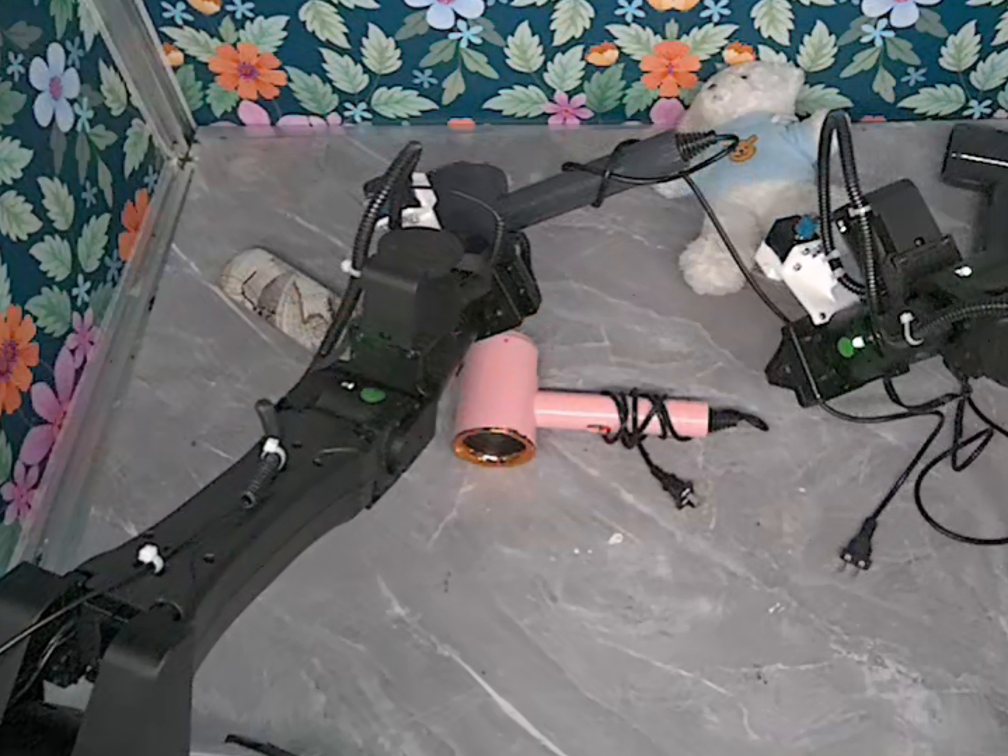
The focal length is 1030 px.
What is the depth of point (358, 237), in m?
0.647
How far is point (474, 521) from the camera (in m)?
0.925
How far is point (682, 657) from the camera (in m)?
0.856
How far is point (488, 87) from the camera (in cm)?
122.0
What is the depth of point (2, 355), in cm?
94.8
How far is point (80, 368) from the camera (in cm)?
107.7
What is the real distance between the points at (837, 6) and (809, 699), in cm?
69.6
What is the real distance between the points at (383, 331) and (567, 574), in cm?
35.3
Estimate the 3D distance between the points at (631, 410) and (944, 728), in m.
0.359
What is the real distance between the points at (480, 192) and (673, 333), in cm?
29.6
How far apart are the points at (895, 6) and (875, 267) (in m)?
0.501
